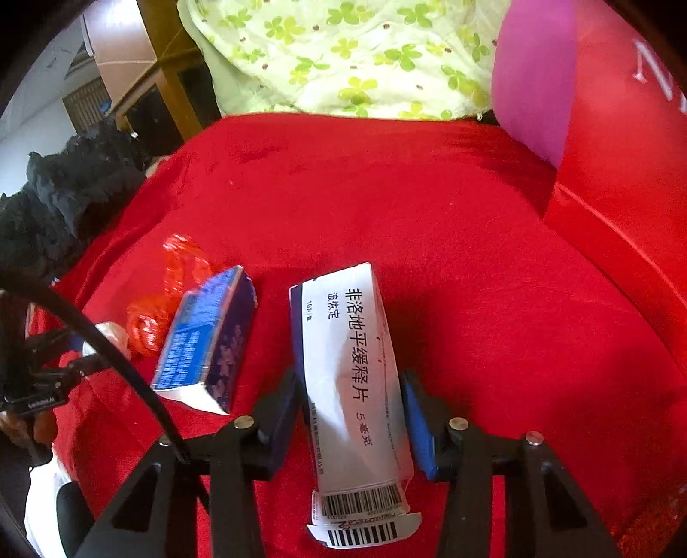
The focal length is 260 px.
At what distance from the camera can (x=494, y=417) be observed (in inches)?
4.45

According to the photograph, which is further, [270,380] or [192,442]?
[270,380]

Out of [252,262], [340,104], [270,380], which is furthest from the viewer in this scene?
[340,104]

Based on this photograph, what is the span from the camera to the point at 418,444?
3.13 inches

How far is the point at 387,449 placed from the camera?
0.282 feet

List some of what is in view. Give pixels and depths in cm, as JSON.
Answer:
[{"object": "white medicine box", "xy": [357, 378], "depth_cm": 10.0}]

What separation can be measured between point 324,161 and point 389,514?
38.7 centimetres

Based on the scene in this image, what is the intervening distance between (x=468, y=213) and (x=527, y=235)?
2.19 inches

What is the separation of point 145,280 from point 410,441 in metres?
0.387

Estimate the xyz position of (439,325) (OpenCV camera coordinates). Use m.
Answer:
(0.056, 0.014, 0.151)

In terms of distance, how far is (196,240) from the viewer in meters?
0.308

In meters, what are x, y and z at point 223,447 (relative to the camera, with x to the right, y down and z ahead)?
(-0.037, 0.043, 0.064)

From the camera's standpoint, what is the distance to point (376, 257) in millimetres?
195

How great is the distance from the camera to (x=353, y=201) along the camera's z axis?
250mm

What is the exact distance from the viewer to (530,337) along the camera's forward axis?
0.131 meters

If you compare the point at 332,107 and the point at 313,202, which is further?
the point at 332,107

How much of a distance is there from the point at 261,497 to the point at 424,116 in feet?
2.271

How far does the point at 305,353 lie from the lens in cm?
10.9
